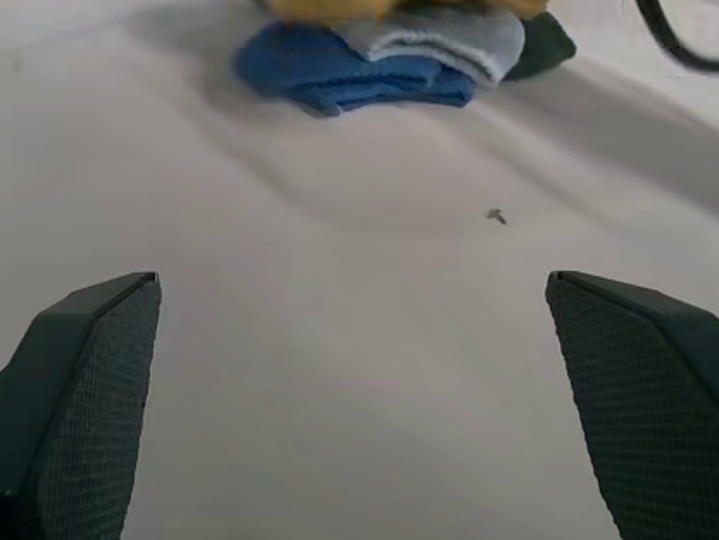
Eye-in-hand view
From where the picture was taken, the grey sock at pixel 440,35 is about 29cm away.
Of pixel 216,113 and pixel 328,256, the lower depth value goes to pixel 328,256.
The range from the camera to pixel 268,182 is 24cm.
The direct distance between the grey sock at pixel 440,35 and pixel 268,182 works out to 11cm.
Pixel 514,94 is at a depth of 32cm.
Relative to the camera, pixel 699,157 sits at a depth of 31cm.
